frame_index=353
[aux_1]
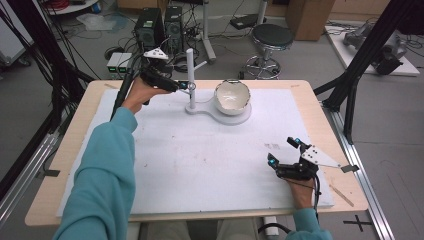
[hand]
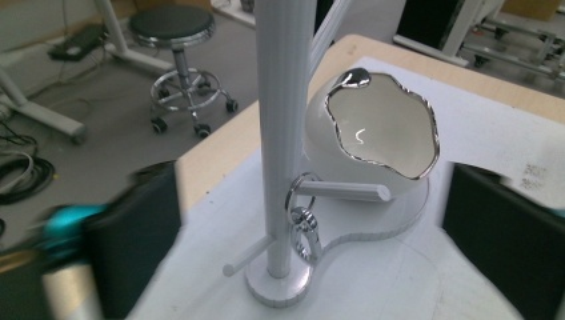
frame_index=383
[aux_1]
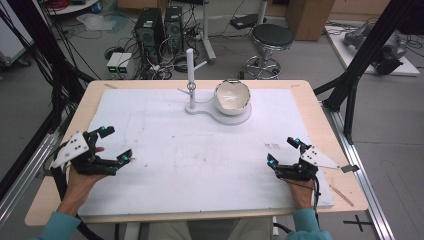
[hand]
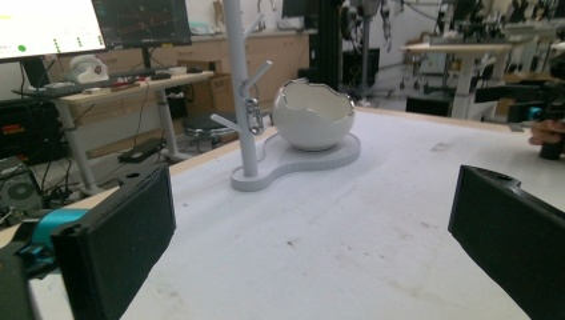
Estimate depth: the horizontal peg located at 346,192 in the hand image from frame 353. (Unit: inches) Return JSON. {"estimate_in": 5.1}
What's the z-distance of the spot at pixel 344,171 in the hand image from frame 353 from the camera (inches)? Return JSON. {"estimate_in": 9.4}
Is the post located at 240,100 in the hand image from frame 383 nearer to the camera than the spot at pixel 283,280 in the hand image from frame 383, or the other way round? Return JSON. {"estimate": "spot at pixel 283,280 in the hand image from frame 383"}
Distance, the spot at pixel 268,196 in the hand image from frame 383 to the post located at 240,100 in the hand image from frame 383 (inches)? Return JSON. {"estimate_in": 5.1}
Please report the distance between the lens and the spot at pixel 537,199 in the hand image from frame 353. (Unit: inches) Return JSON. {"estimate_in": 13.0}
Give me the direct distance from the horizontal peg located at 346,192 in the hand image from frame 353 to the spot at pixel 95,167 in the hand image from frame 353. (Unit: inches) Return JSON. {"estimate_in": 53.1}
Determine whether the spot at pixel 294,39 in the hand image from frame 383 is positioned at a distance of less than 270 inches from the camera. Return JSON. {"estimate": true}
